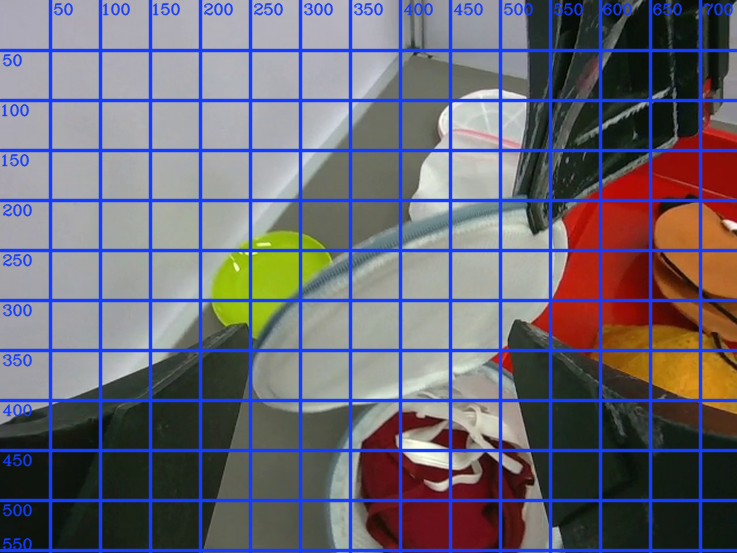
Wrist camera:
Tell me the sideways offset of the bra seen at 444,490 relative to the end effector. Right 0.051 m
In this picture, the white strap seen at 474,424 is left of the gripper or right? Right
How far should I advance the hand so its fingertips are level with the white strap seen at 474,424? 0.057 m
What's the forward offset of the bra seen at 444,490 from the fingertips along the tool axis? 0.013 m
